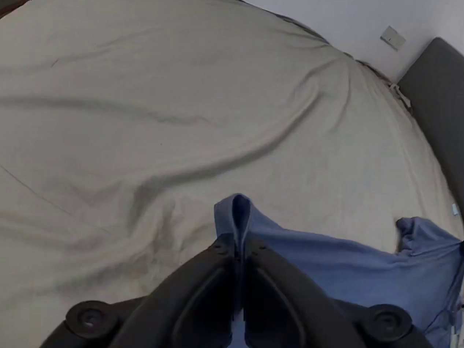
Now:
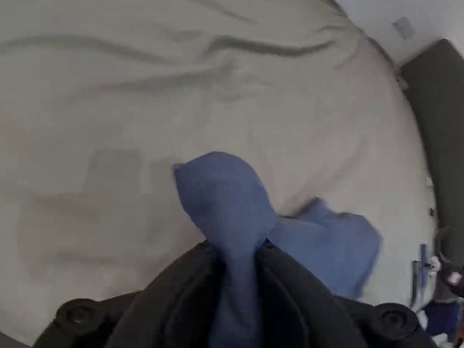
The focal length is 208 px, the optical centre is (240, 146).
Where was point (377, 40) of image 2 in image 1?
[366, 61]
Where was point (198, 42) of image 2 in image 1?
[125, 198]
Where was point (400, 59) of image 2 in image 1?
[396, 73]
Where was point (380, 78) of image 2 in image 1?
[381, 111]
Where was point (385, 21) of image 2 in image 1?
[373, 37]
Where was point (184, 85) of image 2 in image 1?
[116, 280]
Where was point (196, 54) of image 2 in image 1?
[125, 221]
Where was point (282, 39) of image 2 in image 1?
[250, 130]
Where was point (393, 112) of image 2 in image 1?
[403, 149]
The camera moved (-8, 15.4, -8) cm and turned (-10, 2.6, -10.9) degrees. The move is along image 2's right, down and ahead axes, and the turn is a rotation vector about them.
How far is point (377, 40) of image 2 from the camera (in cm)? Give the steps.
Same point in image 1: (366, 61)
Lens distortion: too large to triangulate
Depth ≈ 108.6 cm
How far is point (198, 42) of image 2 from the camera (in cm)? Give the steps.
Same point in image 1: (125, 198)
Lens distortion: too large to triangulate
Depth ≈ 28.6 cm
